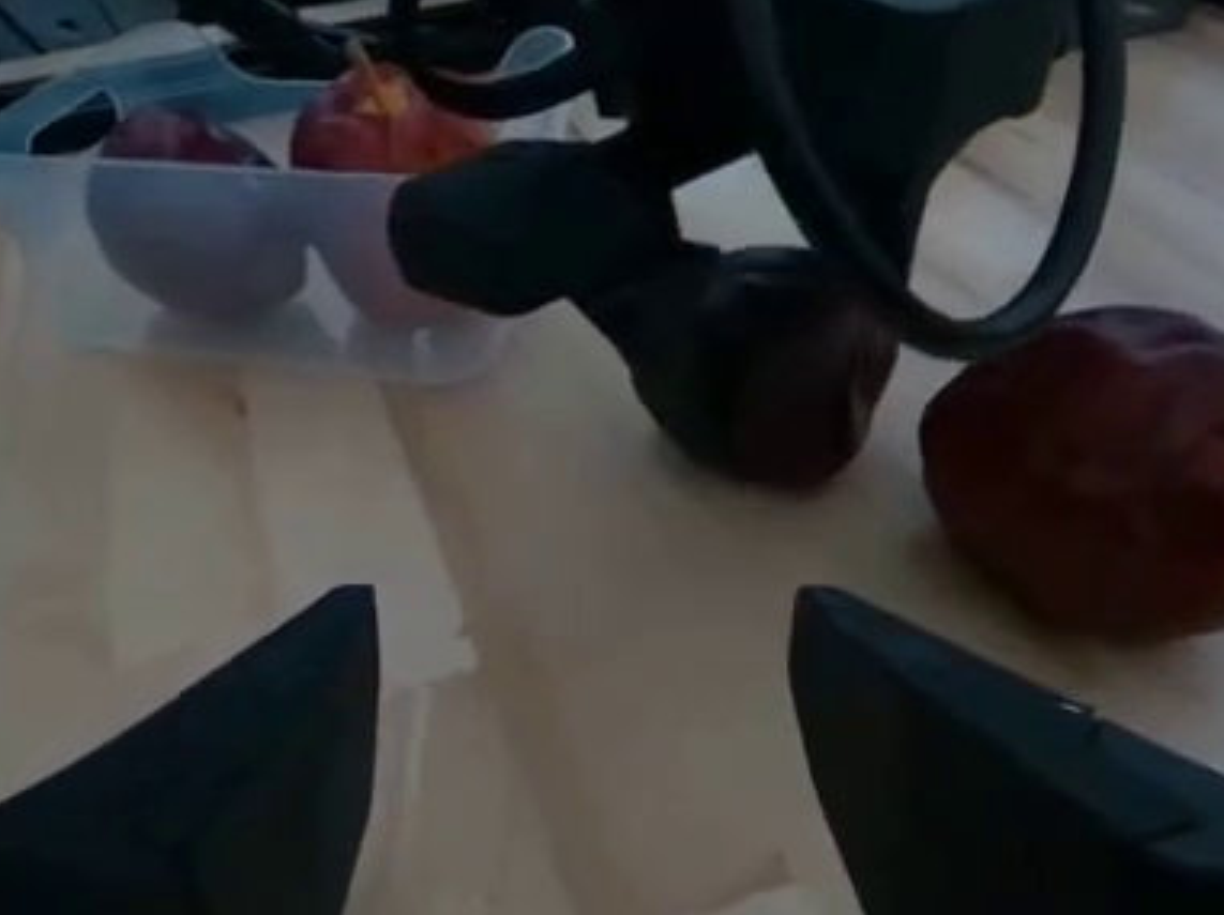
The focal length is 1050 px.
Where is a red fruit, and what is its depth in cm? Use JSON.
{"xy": [200, 245], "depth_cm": 34.6}
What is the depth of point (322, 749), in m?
0.081
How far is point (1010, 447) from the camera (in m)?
0.238
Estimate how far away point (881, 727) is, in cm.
8.6
